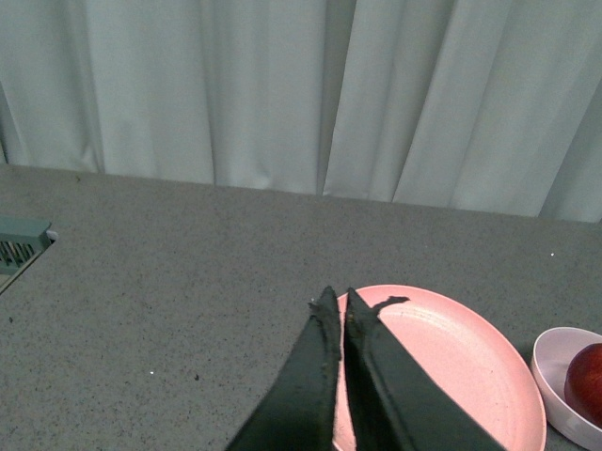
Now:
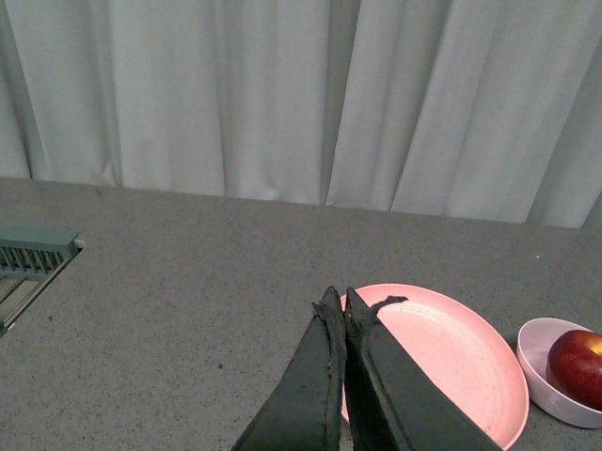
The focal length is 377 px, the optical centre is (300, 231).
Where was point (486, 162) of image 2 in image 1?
[498, 149]
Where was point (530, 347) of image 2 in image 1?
[546, 358]
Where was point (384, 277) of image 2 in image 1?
[383, 276]
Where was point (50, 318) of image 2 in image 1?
[10, 319]
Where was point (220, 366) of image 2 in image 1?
[197, 378]
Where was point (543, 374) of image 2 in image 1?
[561, 392]
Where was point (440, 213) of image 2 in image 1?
[446, 205]
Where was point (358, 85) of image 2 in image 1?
[359, 62]
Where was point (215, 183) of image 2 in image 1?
[204, 170]
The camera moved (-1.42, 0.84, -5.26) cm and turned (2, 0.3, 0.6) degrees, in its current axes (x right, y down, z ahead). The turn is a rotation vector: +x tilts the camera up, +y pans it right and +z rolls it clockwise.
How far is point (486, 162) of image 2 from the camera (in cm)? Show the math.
Same point in image 1: (498, 149)
Lens distortion: small
With the camera's turn undone = (498, 149) rotated by (-2, -0.3, -0.6) degrees = (493, 161)
Shift in x = 493 - 486 = 7 px, too small to triangulate
Estimated depth ≈ 68.0 cm
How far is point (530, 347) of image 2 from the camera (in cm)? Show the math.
Same point in image 1: (546, 358)
Lens distortion: small
With the camera's turn undone = (546, 358) rotated by (-2, -0.3, -0.6) degrees = (548, 370)
Shift in y = 370 - 347 = 23 px
Pixels from centre = 370 - 231 = 139 px
Depth = (focal length × move down - pixels from centre × move ahead) / shift = (377 × 0.84 - 139 × (-5.26)) / 23 = (316.68 - (-731.14)) / 23 = 1047.82 / 23 = 45.6 cm
